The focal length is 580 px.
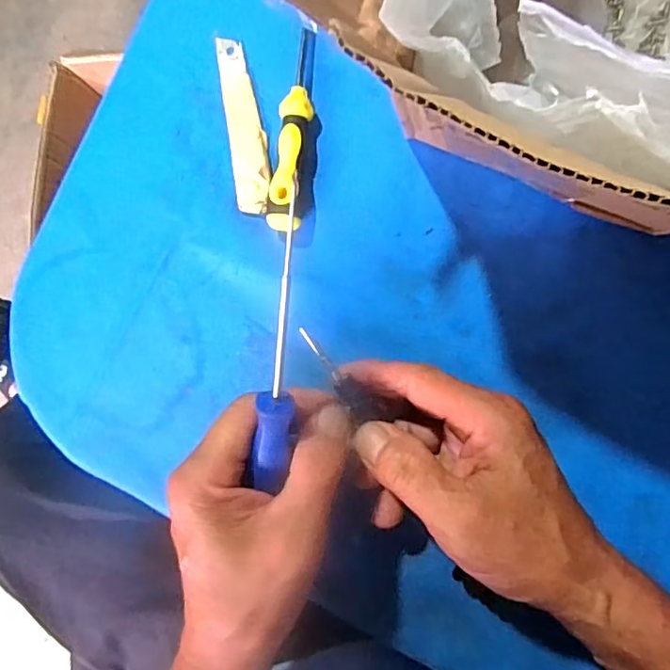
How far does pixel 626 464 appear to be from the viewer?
1.031 ft

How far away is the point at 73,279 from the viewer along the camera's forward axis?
376 mm

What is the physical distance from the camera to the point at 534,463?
254mm

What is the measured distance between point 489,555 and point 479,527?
0.041 ft

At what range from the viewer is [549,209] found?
332 millimetres

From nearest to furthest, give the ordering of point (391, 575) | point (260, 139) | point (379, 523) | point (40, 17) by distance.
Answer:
1. point (379, 523)
2. point (391, 575)
3. point (260, 139)
4. point (40, 17)

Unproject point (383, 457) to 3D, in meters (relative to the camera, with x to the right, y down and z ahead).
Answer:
(0.022, 0.057, 0.270)

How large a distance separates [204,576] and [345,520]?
0.10m

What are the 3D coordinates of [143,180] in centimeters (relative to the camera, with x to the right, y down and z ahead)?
(-12.3, -9.9, 37.4)

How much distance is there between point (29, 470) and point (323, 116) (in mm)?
307

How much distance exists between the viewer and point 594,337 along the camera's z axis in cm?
32.4

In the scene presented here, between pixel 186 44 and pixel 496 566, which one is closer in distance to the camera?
pixel 496 566

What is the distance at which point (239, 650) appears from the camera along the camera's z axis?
0.26m

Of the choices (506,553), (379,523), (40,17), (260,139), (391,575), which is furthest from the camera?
(40,17)

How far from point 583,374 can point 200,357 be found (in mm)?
224

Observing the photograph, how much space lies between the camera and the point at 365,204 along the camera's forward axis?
35.2cm

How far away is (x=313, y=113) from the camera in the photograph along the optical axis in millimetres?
358

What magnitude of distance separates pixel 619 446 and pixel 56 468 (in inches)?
13.99

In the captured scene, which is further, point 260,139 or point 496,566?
point 260,139

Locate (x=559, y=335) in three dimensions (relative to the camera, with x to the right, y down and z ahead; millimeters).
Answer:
(125, 0, 326)

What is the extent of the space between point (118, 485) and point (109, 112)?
0.791 feet

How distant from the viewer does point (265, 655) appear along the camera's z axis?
261mm
